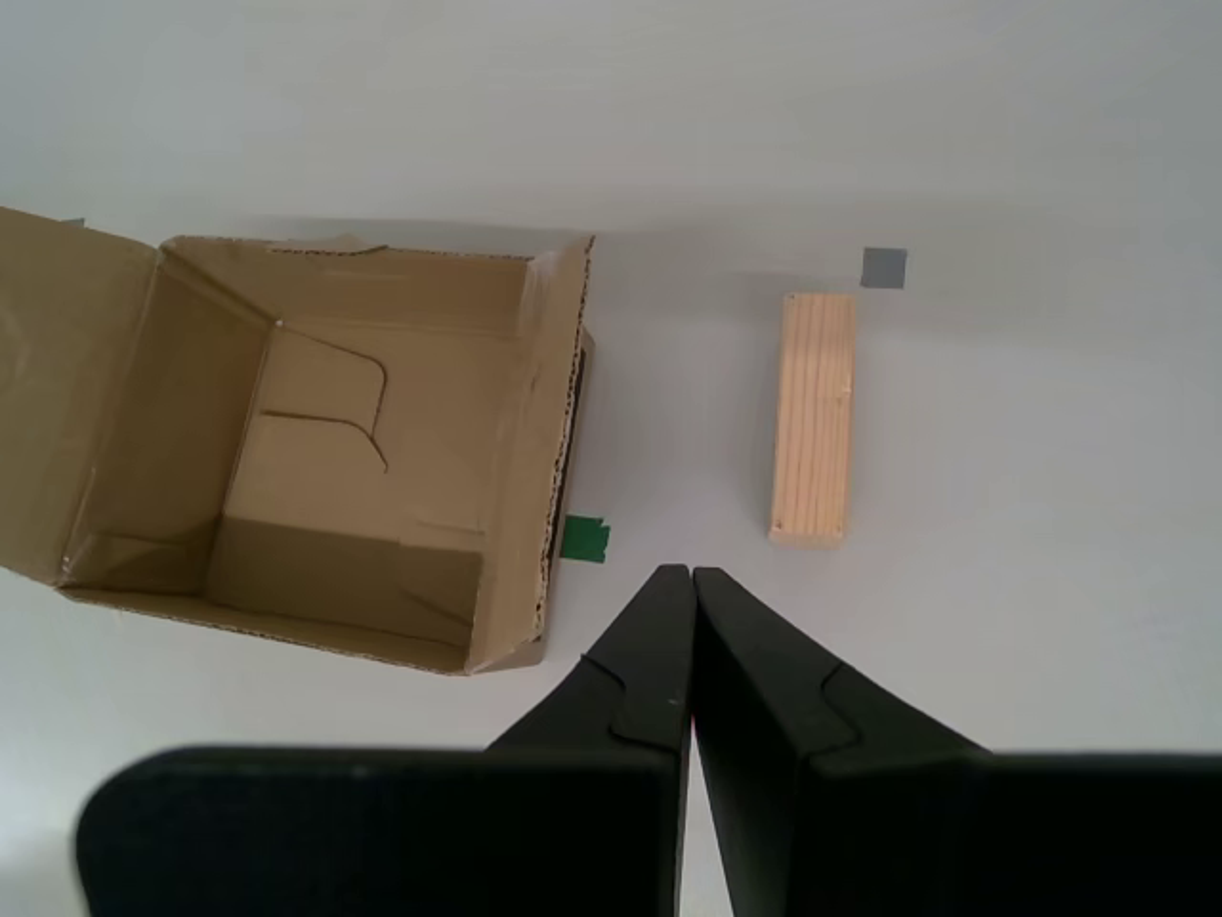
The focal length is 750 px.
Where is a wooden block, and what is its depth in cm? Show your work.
Position in the image: (821, 319)
Endpoints: (807, 547), (822, 295)
Size in the image = √((822 - 807)² + (547 - 295)²) = 252 px
True size ≈ 12.8 cm
Depth = focal length · true size / size in the image = 750 · 12.8 / 252 = 38.1 cm
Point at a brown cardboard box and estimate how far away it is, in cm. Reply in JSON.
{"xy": [287, 440], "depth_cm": 48.0}
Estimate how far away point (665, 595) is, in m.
0.095
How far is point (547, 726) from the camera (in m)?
0.062
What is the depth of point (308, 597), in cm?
45.6
